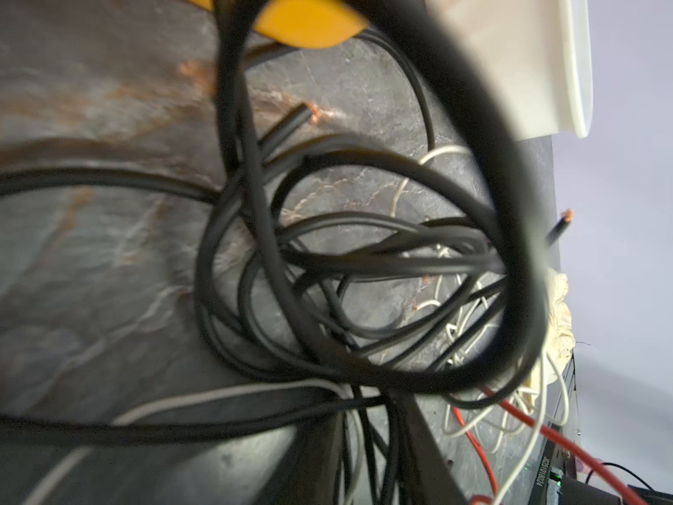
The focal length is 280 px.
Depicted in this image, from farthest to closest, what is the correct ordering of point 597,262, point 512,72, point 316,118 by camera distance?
point 597,262 > point 512,72 > point 316,118

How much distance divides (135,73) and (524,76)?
0.157 m

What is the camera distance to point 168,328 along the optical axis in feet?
0.228

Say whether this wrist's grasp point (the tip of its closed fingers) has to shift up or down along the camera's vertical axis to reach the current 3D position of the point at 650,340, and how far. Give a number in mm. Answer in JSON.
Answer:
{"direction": "down", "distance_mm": 88}

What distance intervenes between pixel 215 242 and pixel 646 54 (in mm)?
648

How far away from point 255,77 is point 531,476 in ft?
1.271

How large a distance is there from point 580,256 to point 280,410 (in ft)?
1.939

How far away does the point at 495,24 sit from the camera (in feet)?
0.423

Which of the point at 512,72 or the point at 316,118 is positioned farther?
the point at 512,72

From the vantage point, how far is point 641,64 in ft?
1.274

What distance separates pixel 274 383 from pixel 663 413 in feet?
2.341

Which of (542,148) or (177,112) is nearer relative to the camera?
(177,112)

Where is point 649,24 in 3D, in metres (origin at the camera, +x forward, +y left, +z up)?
(0.378, -0.468, 0.319)

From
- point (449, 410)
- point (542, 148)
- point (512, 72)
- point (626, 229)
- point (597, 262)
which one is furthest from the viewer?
point (597, 262)

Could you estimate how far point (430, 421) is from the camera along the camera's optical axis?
143 millimetres

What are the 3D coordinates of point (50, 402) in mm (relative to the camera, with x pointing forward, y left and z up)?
(57, 52, -26)

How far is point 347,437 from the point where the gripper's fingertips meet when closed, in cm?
0.9

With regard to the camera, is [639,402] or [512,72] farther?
[639,402]

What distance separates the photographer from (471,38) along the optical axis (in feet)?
0.458

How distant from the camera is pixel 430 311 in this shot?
148mm

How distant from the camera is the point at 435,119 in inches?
6.36

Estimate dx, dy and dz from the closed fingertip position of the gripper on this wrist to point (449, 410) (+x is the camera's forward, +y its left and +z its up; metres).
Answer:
(0.063, -0.057, -0.035)

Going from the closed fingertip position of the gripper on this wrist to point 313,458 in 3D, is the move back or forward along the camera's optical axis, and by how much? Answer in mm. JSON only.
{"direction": "back", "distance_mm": 27}

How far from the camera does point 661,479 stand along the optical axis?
466 millimetres

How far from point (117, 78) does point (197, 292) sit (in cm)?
4.7

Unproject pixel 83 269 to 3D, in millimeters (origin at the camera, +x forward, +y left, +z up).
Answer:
(61, 49, -3)

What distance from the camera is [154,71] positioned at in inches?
2.74
